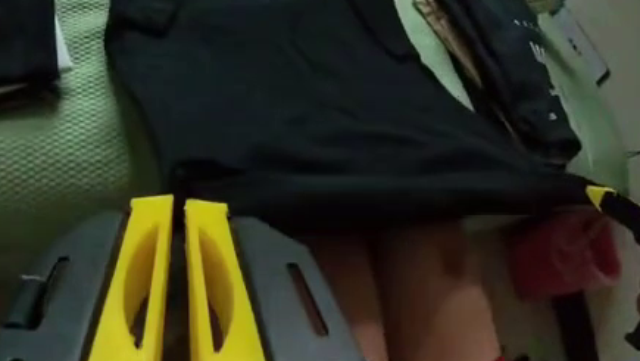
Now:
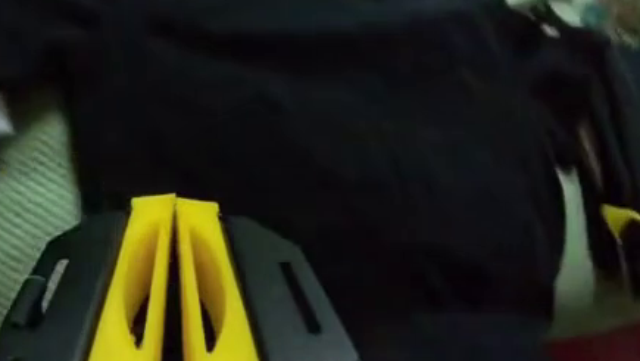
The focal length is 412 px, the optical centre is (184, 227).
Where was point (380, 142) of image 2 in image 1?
[297, 61]
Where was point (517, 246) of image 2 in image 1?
[410, 116]
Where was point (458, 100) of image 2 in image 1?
[349, 36]
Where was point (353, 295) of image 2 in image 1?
[298, 144]
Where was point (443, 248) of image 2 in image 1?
[353, 117]
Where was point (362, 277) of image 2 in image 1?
[301, 134]
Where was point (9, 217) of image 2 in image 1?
[78, 117]
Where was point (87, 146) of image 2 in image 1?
[120, 75]
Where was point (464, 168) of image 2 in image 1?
[359, 73]
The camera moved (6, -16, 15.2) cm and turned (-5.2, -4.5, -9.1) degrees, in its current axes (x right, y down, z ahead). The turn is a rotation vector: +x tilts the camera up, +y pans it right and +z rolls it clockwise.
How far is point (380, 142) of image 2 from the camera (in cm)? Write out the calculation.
In image 1: (297, 61)
Lens distortion: too large to triangulate
Depth by eye ≈ 31.5 cm
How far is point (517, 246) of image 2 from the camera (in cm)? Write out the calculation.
In image 1: (410, 116)
Lens distortion: too large to triangulate
Depth by eye ≈ 31.5 cm
